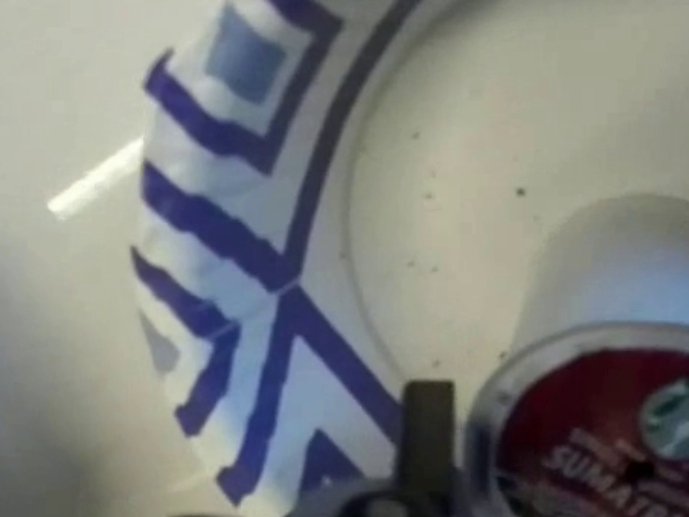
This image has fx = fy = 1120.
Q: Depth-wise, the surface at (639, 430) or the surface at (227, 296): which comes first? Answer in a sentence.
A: Of the surface at (639, 430) and the surface at (227, 296), the one in front from the camera's view is the surface at (639, 430).
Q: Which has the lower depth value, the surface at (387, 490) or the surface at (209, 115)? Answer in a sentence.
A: The nearer to the camera, of the surface at (387, 490) and the surface at (209, 115), is the surface at (387, 490).
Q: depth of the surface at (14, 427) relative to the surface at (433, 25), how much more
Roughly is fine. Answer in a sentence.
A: The camera's distance to the surface at (14, 427) is greater than its distance to the surface at (433, 25) by 0.06 m.
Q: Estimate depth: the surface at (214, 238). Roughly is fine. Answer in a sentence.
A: The surface at (214, 238) is at a depth of 0.16 m.
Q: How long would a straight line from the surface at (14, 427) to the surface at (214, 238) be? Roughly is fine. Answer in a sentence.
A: The surface at (14, 427) and the surface at (214, 238) sit about 0.09 m from each other.
